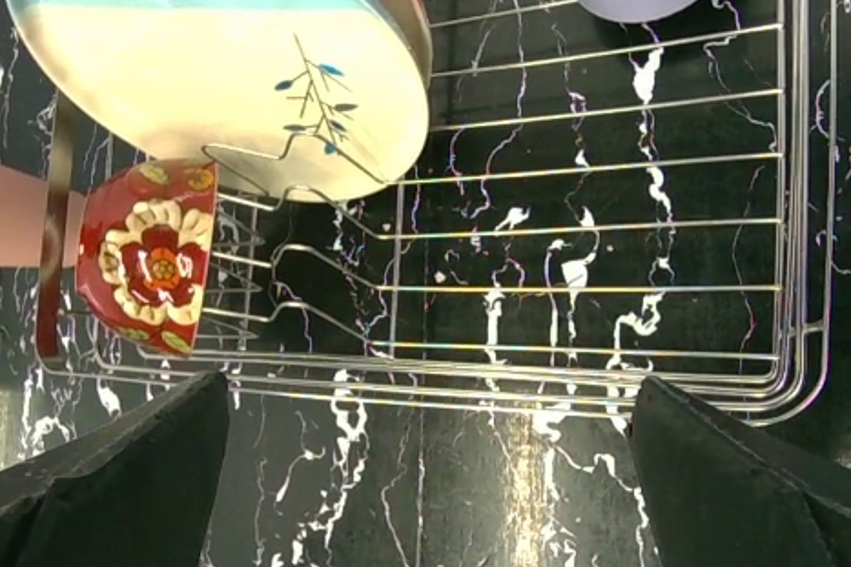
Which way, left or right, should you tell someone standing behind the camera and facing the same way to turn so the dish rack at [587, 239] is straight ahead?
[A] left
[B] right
[B]

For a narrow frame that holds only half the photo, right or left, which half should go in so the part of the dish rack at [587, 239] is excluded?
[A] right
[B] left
[B]

